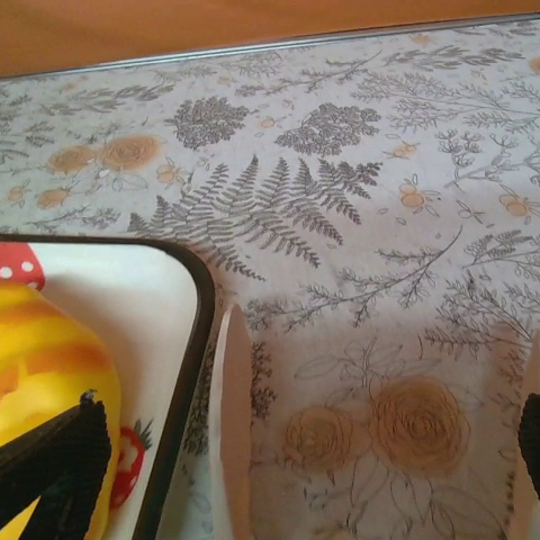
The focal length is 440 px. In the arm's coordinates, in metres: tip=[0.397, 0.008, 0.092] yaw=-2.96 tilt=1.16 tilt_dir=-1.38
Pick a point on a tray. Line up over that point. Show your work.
Tray: at (143, 293)
Spot straight below the gripper: (325, 505)
Offset right in the image ≈ -0.086 m
Offset up in the image ≈ 0.094 m
Image right, in the arm's axes = (cos(yaw), sin(yaw)) = (cos(-2.96), sin(-2.96)) = (-0.984, -0.181)
Image up, in the arm's axes = (-sin(yaw), cos(yaw)) = (0.181, -0.984)
Move = offset right · image right + offset up · image up = -0.086 · (-0.984, -0.181) + 0.094 · (0.181, -0.984) = (0.102, -0.077) m
Goal = tip + move = (0.397, 0.008) + (0.102, -0.077) = (0.499, -0.069) m
Distance to move = √(0.102² + (-0.077)²) = 0.128 m
Lined up already (within 0.02 m)? 0.128 ≥ 0.02, so no
